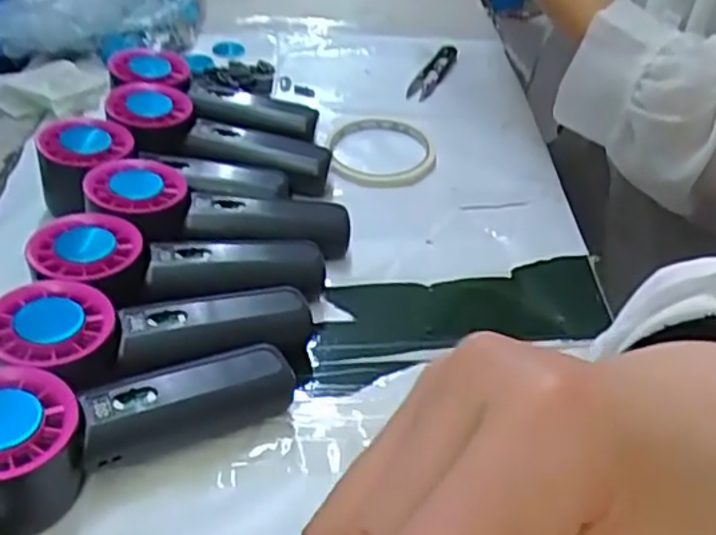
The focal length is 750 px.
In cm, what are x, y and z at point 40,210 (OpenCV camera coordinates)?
(-20.2, -3.7, 49.0)

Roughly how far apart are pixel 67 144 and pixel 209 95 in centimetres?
12.1

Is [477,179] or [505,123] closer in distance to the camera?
[477,179]

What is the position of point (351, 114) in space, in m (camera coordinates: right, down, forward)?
(-0.005, -0.132, 0.640)

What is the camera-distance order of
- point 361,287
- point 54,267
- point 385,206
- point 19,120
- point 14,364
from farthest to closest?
point 19,120 → point 385,206 → point 361,287 → point 54,267 → point 14,364

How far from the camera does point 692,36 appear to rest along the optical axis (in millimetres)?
463

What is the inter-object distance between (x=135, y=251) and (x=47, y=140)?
0.415 ft

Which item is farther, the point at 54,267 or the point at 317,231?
the point at 317,231

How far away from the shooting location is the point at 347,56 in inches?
27.06

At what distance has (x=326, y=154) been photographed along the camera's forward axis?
536 mm

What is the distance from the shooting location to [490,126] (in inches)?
24.45

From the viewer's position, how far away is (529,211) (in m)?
0.53

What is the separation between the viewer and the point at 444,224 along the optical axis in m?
0.52

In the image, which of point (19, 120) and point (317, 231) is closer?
point (317, 231)

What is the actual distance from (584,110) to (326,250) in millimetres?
202

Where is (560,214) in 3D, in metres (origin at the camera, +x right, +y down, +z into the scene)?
(0.144, -0.038, 0.524)

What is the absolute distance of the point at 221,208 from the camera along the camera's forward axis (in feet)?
1.51

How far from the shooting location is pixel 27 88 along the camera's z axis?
60.4cm

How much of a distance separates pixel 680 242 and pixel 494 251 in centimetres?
24.2

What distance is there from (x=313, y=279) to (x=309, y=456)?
118mm

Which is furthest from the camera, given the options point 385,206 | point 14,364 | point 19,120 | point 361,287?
point 19,120

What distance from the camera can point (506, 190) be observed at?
55.6 centimetres

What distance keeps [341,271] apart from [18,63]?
39.8cm
